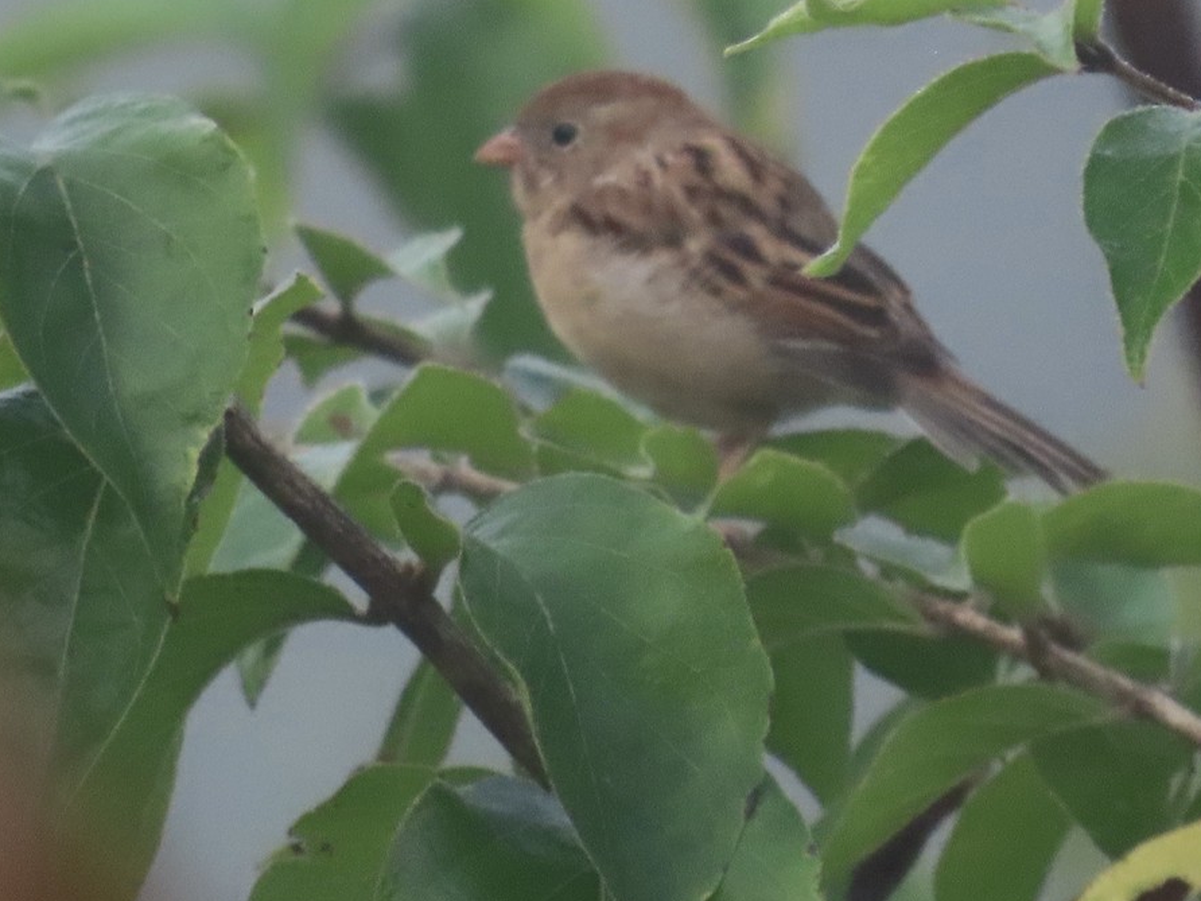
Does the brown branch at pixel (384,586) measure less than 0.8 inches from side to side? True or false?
True
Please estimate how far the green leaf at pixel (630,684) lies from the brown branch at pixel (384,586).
Roughly 1.9 inches
